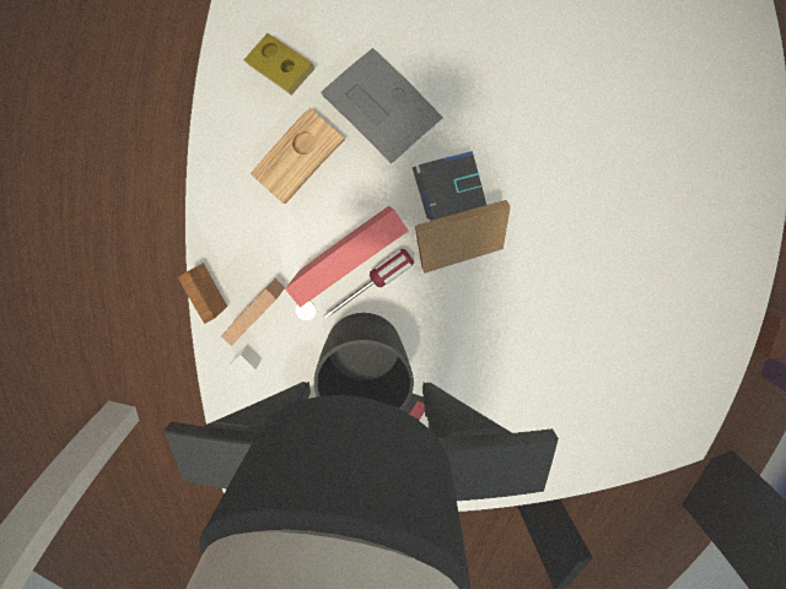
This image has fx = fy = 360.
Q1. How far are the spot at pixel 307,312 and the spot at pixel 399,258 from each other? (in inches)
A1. ~4.8 inches

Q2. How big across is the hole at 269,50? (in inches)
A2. ~0.7 inches

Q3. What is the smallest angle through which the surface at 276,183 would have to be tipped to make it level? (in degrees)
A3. ~0 degrees

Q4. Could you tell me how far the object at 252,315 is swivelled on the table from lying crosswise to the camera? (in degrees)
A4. ~42 degrees

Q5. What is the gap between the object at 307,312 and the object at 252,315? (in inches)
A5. ~0.9 inches

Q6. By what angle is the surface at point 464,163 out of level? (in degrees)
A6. ~0 degrees

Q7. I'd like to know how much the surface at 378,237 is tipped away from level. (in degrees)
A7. ~0 degrees

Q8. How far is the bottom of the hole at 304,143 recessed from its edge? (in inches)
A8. ~0.4 inches

